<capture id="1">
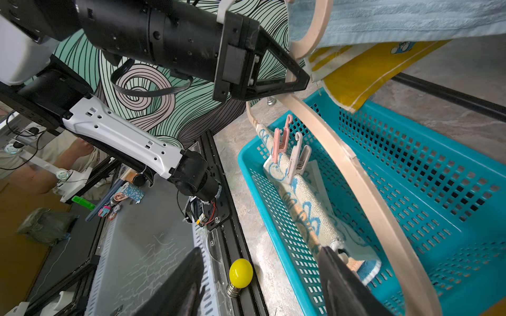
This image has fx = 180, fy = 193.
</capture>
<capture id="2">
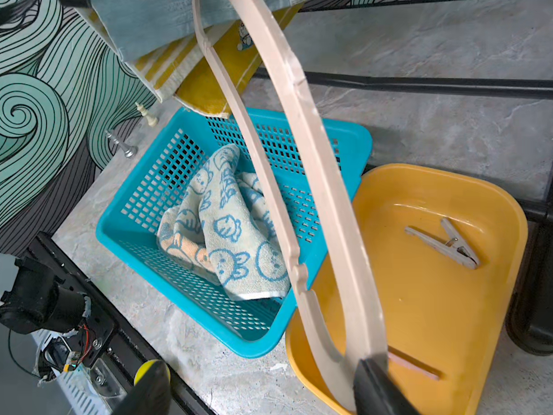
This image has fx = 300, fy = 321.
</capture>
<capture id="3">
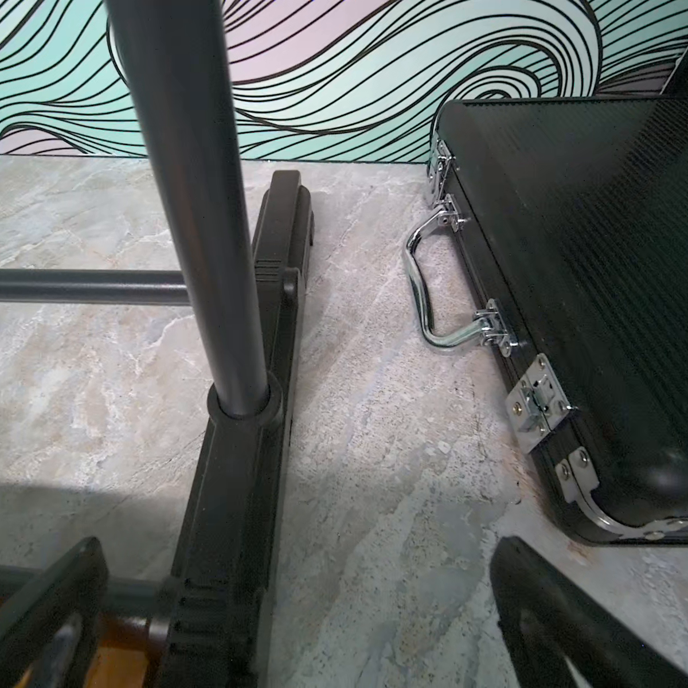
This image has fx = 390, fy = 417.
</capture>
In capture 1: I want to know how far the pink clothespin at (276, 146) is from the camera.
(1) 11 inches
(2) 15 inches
(1)
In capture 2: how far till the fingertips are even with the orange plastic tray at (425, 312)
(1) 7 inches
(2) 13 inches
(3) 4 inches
(1)
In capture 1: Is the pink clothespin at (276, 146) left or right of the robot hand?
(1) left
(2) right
(2)
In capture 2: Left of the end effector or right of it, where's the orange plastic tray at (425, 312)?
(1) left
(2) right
(2)
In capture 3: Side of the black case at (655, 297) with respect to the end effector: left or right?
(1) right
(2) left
(1)
